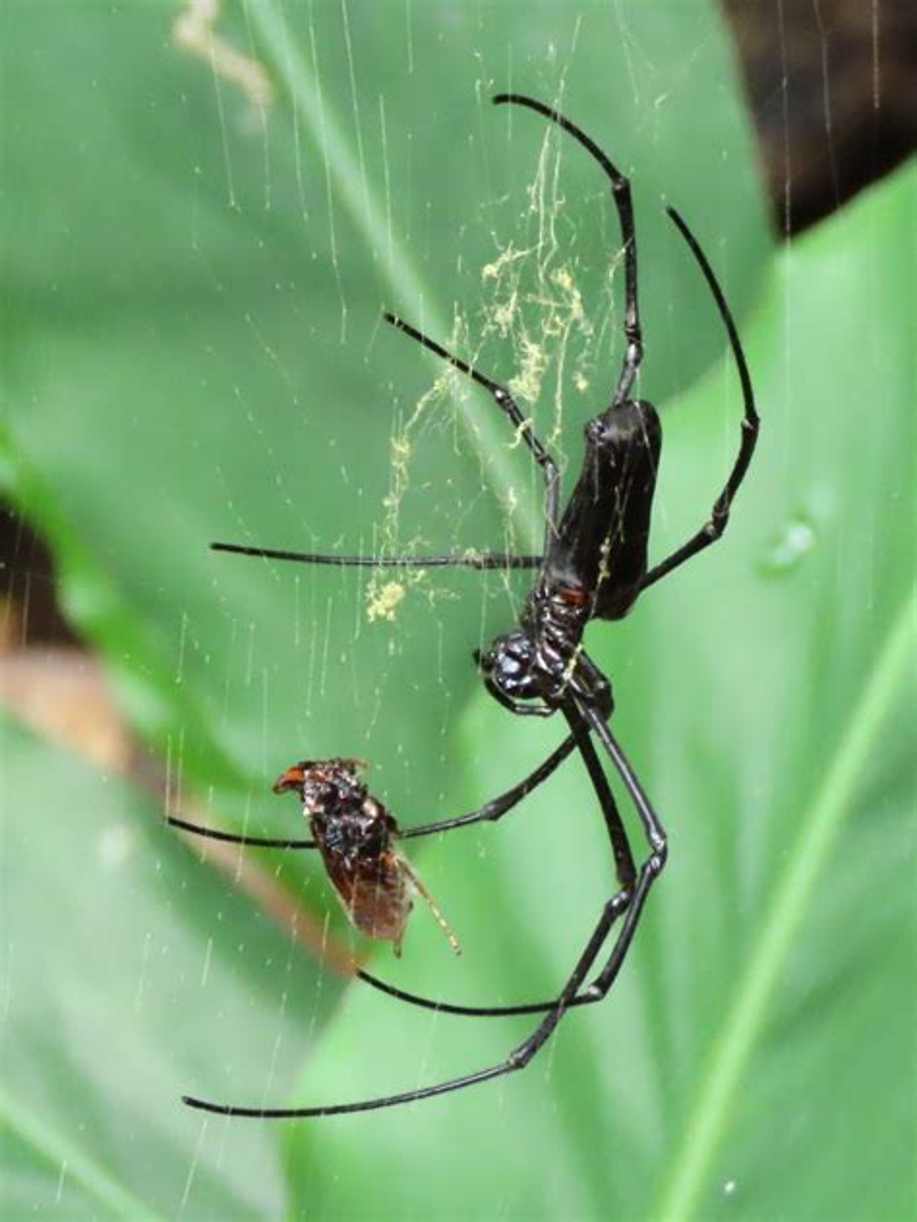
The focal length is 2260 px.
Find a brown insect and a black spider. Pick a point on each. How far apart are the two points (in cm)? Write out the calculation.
Brown insect: at (358, 847), depth ≈ 24.7 cm
Black spider: at (552, 627), depth ≈ 24.8 cm
Offset in the image plane ≈ 3.2 cm
Depth offset = 24.8 - 24.7 = 0.1 cm
Straight-line distance = √(offset in the image plane² + depth offset²) = √(3.2² + 0.1²) = 3.2 cm
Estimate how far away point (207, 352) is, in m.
0.269
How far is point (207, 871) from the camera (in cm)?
29.0
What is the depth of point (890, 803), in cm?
27.4
